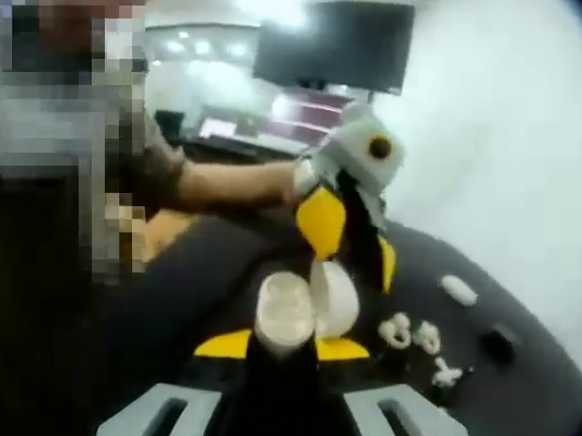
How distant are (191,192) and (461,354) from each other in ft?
1.247

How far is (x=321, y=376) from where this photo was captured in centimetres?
6.5

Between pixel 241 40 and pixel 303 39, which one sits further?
pixel 241 40

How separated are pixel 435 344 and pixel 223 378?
172 millimetres

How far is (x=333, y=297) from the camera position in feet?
0.346

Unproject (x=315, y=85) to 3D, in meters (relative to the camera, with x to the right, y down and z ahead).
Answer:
(0.095, -0.506, 0.774)

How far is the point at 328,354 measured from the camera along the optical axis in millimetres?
82

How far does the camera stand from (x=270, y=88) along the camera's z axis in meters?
2.377

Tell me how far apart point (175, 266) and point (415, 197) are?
1114 millimetres

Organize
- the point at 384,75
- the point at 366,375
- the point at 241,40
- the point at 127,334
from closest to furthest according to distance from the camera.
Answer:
the point at 366,375
the point at 127,334
the point at 384,75
the point at 241,40

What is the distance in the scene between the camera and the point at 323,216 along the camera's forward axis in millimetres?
140

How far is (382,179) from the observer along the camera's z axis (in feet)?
0.724

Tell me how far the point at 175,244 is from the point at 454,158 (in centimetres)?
97.7

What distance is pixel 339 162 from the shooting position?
0.729 feet

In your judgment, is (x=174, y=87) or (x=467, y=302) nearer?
(x=467, y=302)

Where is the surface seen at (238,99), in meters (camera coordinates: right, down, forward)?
(-0.597, -1.391, 2.401)

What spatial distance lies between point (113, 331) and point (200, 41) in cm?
329.2

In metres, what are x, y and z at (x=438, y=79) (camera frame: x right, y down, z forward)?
(0.763, -0.725, 0.849)

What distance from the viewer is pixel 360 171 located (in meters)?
0.221

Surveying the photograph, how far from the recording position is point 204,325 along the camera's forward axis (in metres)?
0.120

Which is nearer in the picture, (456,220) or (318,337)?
(318,337)

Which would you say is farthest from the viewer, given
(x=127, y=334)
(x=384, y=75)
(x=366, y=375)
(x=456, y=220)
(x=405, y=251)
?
(x=456, y=220)

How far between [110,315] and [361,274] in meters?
0.173
